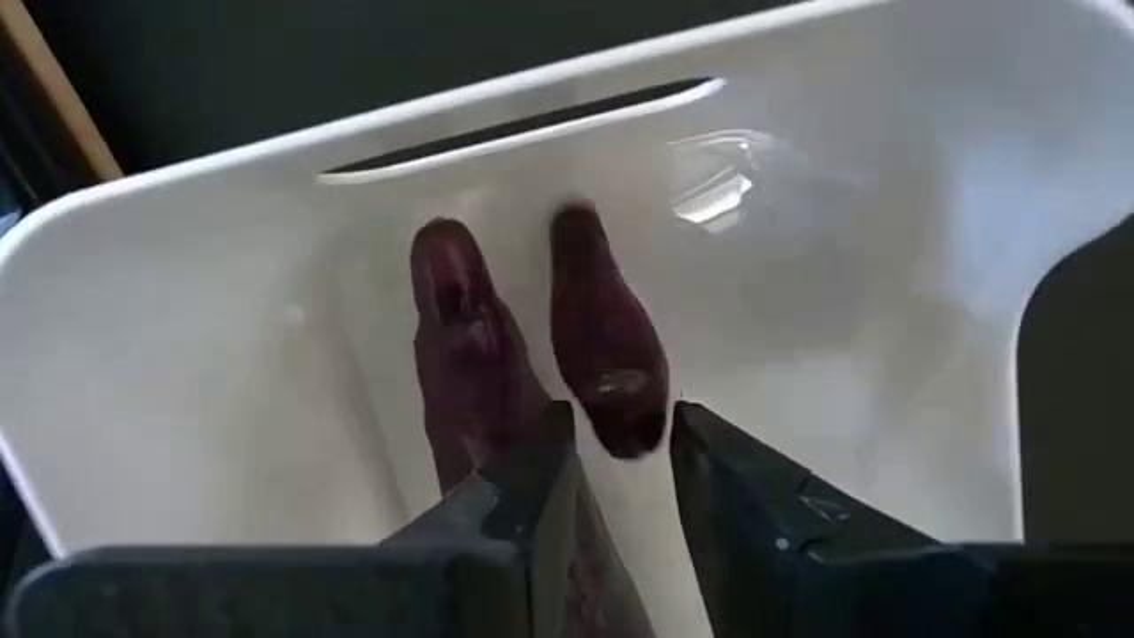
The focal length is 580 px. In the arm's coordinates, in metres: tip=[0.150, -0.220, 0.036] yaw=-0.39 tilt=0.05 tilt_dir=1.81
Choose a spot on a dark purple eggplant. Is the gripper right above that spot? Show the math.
Dark purple eggplant: at (605, 335)
Spot straight below the gripper: (623, 410)
Gap right in the picture ≈ -0.003 m
Gap up in the picture ≈ 0.013 m
Picture right, in the arm's axes = (cos(yaw), sin(yaw)) = (cos(-0.39), sin(-0.39)) = (0.925, -0.380)
Picture up, in the arm's axes = (-sin(yaw), cos(yaw)) = (0.380, 0.925)
Move = gap right × picture right + gap up × picture up = -0.003 × (0.925, -0.380) + 0.013 × (0.380, 0.925) = (0.002, 0.013) m
Goal = tip + move = (0.150, -0.220) + (0.002, 0.013) = (0.152, -0.207) m
Distance to move = √(0.002² + 0.013²) = 0.013 m
Lined up (within 0.02 m)? 0.013 < 0.02, so yes
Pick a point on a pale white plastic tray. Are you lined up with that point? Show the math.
Pale white plastic tray: at (847, 195)
Spot straight below the gripper: (623, 410)
Gap right in the picture ≈ 0.060 m
Gap up in the picture ≈ 0.038 m
Picture right, in the arm's axes = (cos(yaw), sin(yaw)) = (cos(-0.39), sin(-0.39)) = (0.925, -0.380)
Picture up, in the arm's axes = (-sin(yaw), cos(yaw)) = (0.380, 0.925)
Move = gap right × picture right + gap up × picture up = 0.060 × (0.925, -0.380) + 0.038 × (0.380, 0.925) = (0.070, 0.012) m
Goal = tip + move = (0.150, -0.220) + (0.070, 0.012) = (0.220, -0.208) m
Distance to move = √(0.070² + 0.012²) = 0.071 m
Lined up (within 0.02 m)? 0.071 ≥ 0.02, so no
